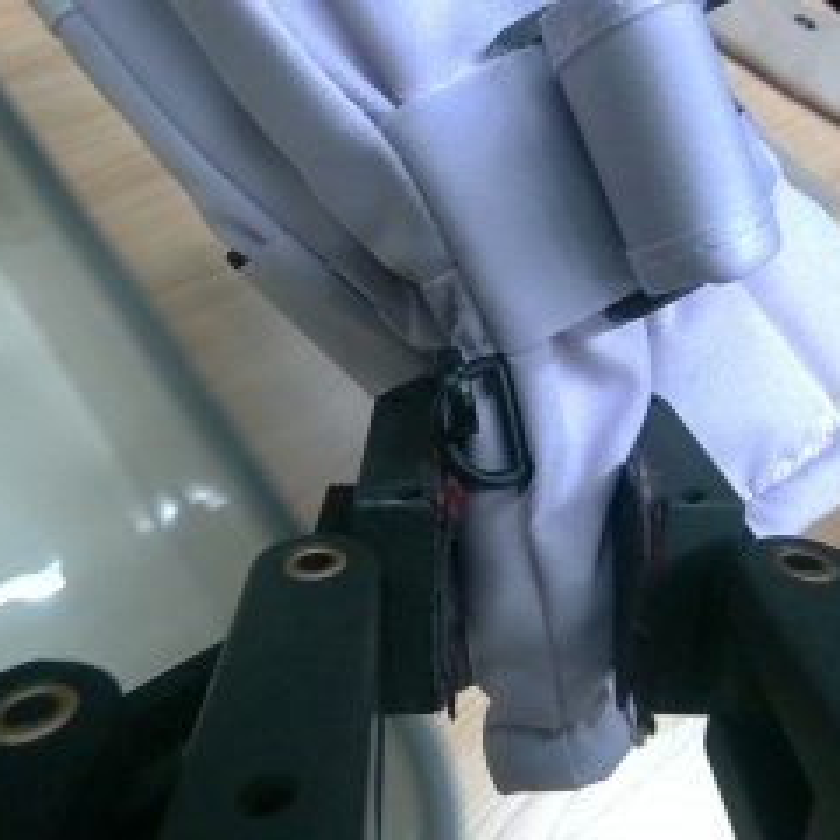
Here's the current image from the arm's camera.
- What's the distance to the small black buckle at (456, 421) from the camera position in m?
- Approximately 0.086 m.
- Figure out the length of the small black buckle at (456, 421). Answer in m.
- Probably 0.015 m.
